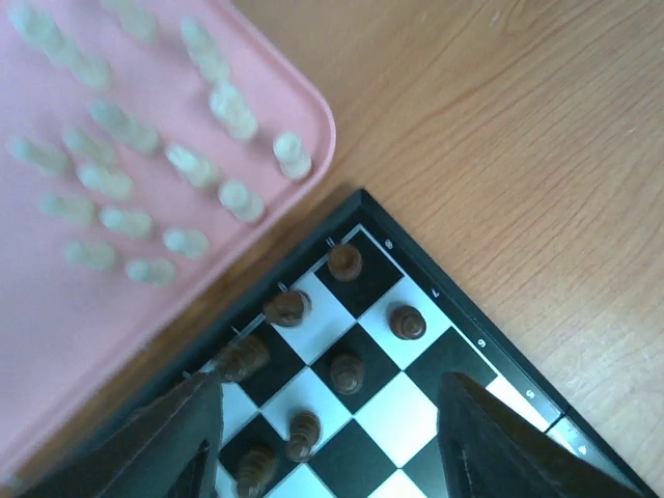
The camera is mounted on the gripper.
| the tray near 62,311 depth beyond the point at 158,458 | 0.155m |
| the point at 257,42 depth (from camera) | 0.215m |
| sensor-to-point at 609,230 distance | 0.204m |
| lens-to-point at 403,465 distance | 0.186m |
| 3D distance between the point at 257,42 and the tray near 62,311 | 0.180m |
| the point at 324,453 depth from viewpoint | 0.189m |
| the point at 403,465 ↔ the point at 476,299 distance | 0.087m |
